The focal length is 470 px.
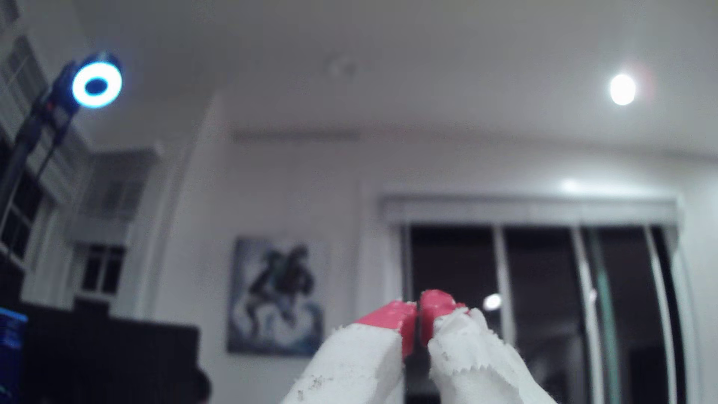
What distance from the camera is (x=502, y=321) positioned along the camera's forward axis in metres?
1.56

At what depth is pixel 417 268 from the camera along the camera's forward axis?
166.6cm

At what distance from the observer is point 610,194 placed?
162.5cm

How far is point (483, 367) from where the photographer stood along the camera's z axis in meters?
0.08

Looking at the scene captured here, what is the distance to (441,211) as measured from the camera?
1.66m

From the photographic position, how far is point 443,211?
1.66 metres

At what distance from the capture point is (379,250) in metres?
1.59

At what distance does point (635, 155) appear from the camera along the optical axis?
170.8 centimetres

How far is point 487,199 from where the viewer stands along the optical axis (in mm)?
1657
